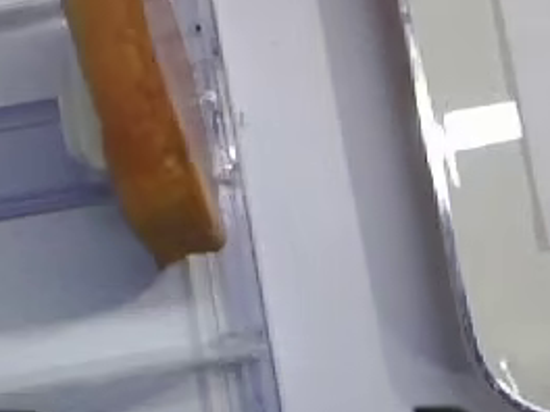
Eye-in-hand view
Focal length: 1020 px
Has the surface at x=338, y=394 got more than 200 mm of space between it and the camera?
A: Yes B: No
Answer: A
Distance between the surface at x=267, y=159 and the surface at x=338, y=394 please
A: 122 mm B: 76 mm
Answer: B
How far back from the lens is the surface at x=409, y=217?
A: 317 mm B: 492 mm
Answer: A
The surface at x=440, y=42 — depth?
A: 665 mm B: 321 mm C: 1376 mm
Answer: B
